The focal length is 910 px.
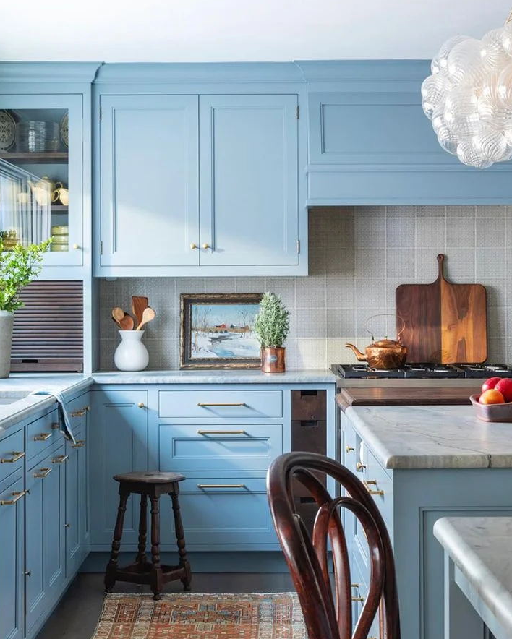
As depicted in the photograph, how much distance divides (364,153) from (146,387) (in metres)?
1.55

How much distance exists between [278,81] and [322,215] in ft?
2.50

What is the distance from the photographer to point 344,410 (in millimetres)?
3434

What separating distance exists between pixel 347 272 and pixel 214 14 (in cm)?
164

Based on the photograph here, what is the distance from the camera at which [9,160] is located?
4.44 meters

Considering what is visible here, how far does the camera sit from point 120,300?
484 cm

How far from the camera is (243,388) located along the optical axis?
14.1 ft

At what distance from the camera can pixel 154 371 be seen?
4734 millimetres

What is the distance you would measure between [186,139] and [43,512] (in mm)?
1999

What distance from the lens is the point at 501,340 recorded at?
4862mm

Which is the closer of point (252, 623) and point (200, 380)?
point (252, 623)

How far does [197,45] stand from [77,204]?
37.8 inches

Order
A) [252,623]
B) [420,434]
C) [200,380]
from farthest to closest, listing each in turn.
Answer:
1. [200,380]
2. [252,623]
3. [420,434]

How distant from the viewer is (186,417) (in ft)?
14.2

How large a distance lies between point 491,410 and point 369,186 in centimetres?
204

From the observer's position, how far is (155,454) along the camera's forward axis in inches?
170

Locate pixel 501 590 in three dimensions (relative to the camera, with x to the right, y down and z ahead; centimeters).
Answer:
(30, 33, 112)

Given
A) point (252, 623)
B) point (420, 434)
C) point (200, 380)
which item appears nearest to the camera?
point (420, 434)

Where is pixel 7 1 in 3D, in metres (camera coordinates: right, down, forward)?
(-0.98, -1.26, 3.56)

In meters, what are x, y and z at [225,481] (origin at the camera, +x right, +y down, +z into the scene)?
(-0.14, 0.77, 4.33)

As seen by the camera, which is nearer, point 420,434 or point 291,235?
point 420,434

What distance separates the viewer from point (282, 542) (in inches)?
41.4

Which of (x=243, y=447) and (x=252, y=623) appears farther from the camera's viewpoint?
(x=243, y=447)
